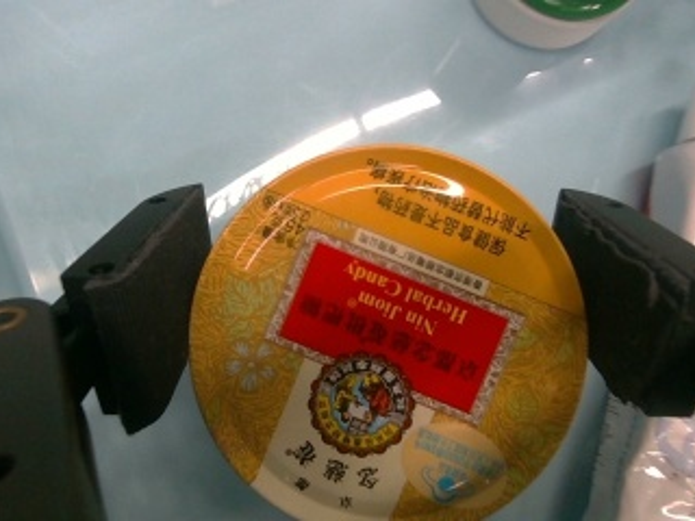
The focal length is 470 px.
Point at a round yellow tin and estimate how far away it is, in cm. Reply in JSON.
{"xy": [389, 331], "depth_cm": 7.4}
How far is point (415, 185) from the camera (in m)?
0.07
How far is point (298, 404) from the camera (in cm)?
7.4
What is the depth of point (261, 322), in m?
0.07
